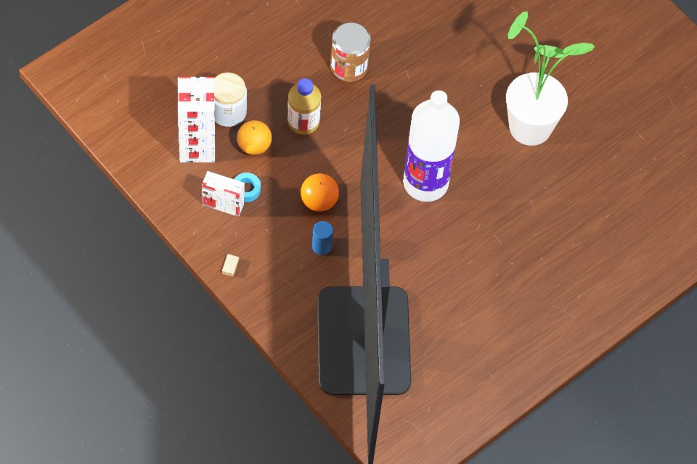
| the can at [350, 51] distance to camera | 4.3 m |
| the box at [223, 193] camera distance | 4.2 m |
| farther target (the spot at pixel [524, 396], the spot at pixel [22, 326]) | the spot at pixel [22, 326] |
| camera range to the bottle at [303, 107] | 4.3 m |
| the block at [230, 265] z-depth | 4.2 m |
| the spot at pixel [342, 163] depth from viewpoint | 4.3 m |
